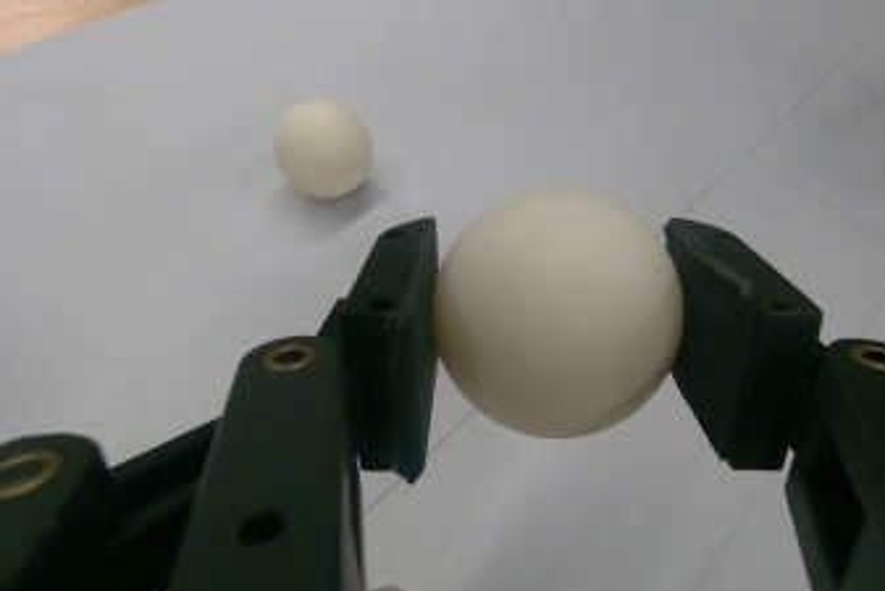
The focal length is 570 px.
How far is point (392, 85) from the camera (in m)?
0.30
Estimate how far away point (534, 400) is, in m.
0.10
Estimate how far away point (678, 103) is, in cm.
31.7
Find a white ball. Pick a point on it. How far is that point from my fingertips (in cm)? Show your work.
Where the fingertips would meet: pixel (539, 290), depth: about 10.8 cm
White ball: pixel (324, 140), depth: about 22.5 cm
Forward = object depth - fingertip depth = 22.5 - 10.8 = 11.7 cm
Right of the fingertips: about -8.0 cm
Down from the fingertips: about -6.5 cm
Distance = sqrt(forward^2 + right^2 + down^2) = sqrt(11.7^2 + (-8.0)^2 + (-6.5)^2) = 15.6 cm
